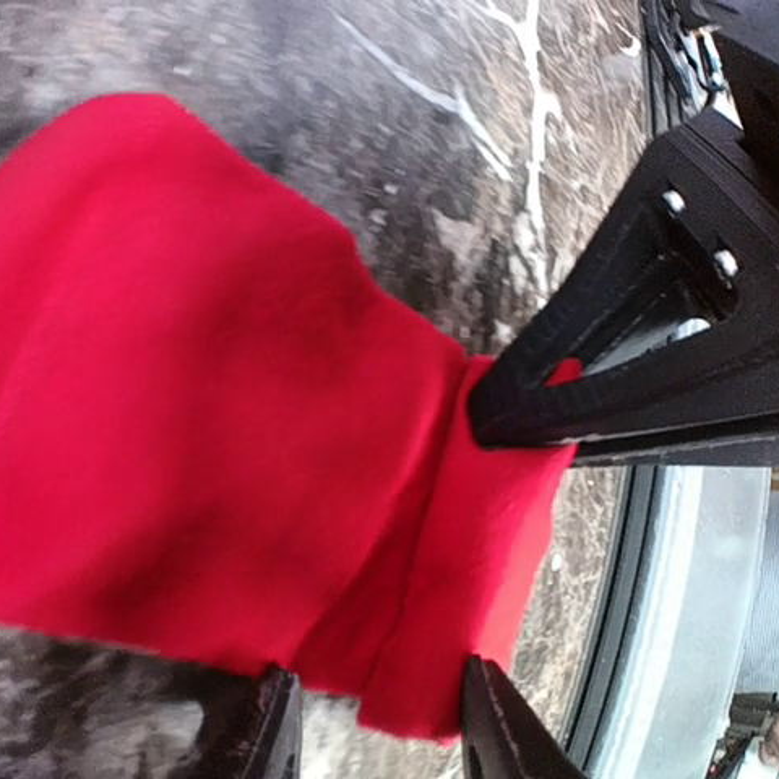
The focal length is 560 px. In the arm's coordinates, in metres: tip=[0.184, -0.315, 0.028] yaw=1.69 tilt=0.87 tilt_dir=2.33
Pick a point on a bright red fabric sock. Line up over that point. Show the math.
Bright red fabric sock: at (166, 434)
Where the gripper would land: (352, 670)
Gap right in the picture ≈ -0.032 m
Gap up in the picture ≈ 0.045 m
Picture right, in the arm's axes = (cos(yaw), sin(yaw)) = (cos(1.69), sin(1.69)) = (-0.119, 0.993)
Picture up, in the arm's axes = (-sin(yaw), cos(yaw)) = (-0.993, -0.119)
Move = gap right × picture right + gap up × picture up = -0.032 × (-0.119, 0.993) + 0.045 × (-0.993, -0.119) = (-0.041, -0.037) m
New position = tip + move = (0.184, -0.315) + (-0.041, -0.037) = (0.143, -0.352) m
Length of the move = √((-0.041)² + (-0.037)²) = 0.055 m
Lined up before moving (within 0.02 m)? 0.055 ≥ 0.02, so no
